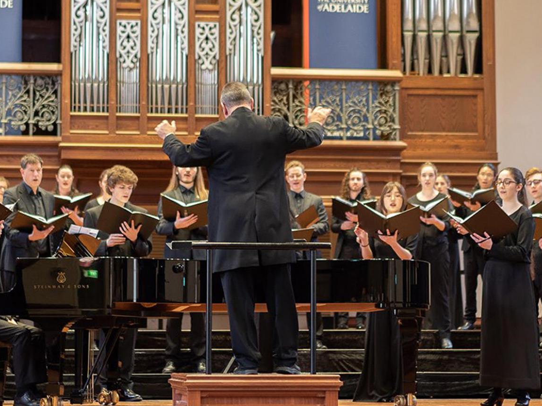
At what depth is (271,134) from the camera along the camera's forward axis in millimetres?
8814

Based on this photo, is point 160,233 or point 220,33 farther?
point 220,33

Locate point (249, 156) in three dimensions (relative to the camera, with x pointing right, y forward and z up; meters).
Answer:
(-0.10, 8.77, 0.22)

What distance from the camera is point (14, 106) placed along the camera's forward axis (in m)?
16.1

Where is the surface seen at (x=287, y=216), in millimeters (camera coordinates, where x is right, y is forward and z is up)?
(78, 8977, -63)

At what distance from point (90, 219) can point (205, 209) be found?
27.9 inches

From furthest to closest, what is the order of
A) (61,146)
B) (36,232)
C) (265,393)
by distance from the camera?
(61,146)
(36,232)
(265,393)

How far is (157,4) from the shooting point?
53.3 feet

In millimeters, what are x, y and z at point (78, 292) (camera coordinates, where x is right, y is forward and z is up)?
(-940, 9237, -438)

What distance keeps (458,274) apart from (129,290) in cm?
571

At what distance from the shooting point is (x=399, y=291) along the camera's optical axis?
952 cm

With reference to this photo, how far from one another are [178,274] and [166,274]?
6 centimetres

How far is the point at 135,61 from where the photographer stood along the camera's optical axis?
52.9ft

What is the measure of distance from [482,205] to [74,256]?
160 inches

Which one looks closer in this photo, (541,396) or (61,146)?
(541,396)

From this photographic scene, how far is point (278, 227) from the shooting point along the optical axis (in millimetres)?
8841

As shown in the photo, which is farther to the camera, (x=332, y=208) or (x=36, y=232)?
(x=332, y=208)

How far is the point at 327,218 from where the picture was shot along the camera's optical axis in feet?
46.2

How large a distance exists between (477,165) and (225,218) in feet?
28.6

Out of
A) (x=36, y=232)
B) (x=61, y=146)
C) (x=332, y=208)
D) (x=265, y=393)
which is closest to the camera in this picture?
(x=265, y=393)

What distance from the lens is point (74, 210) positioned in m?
12.5

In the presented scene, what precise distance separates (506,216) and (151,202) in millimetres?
6702

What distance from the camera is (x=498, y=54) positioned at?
18.0 meters
